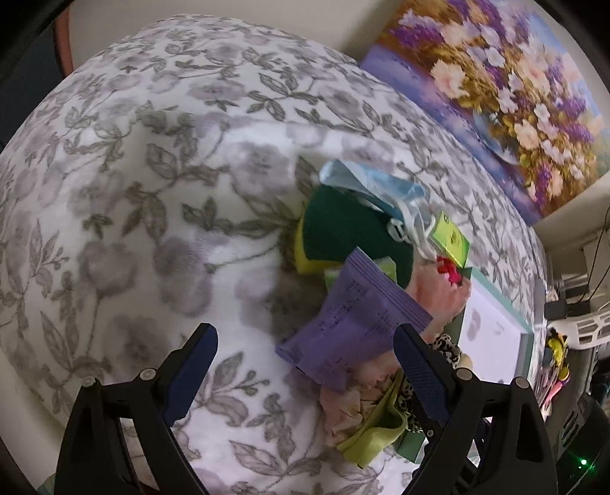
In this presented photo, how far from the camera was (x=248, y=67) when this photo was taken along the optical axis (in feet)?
0.80

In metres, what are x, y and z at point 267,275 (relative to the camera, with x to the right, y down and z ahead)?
(-0.029, 0.011, 0.185)

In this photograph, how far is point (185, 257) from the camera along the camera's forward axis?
16.7 centimetres

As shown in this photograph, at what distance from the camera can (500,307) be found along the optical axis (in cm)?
26.4

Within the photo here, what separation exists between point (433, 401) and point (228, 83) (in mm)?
353

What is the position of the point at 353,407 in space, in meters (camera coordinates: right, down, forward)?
(0.038, 0.112, 0.152)

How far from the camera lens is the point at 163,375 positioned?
67 millimetres

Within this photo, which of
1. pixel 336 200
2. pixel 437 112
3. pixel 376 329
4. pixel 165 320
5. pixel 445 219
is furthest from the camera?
pixel 437 112

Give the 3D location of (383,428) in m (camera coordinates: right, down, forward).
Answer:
(0.064, 0.133, 0.144)

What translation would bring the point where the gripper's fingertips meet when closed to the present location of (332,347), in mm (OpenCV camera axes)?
(17, 17, 3)

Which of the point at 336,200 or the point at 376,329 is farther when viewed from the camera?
the point at 336,200

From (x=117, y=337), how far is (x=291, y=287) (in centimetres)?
15.3

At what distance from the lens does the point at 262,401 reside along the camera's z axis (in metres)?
0.16

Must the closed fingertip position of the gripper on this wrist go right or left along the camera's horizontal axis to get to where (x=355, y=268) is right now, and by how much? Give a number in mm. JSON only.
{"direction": "right", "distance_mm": 30}

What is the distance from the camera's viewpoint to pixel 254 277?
181mm

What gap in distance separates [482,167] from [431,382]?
0.53 meters

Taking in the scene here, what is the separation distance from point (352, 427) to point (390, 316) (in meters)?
0.10

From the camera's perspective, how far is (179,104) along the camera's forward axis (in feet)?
0.65

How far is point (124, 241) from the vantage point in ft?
0.50

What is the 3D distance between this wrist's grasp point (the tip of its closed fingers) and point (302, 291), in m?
0.06

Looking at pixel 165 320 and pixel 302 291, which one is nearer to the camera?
pixel 165 320

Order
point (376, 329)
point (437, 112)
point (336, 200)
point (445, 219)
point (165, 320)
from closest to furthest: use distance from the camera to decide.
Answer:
point (376, 329) → point (165, 320) → point (336, 200) → point (445, 219) → point (437, 112)

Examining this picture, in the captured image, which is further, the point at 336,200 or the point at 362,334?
the point at 336,200

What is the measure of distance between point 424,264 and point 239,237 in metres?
0.16

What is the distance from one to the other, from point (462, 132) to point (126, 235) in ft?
1.87

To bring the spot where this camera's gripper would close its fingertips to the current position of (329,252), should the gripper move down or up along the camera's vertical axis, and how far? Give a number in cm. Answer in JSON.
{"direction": "up", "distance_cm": 4.1}

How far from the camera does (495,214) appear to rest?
0.34m
